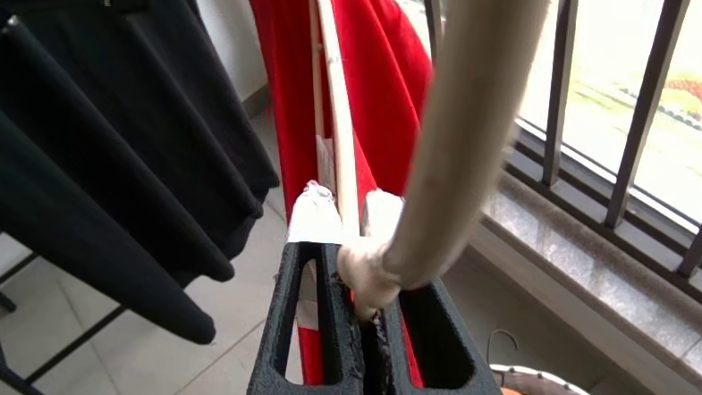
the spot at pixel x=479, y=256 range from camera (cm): 137.9
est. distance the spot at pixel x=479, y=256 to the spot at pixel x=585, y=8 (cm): 68.5
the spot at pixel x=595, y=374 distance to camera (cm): 118.0
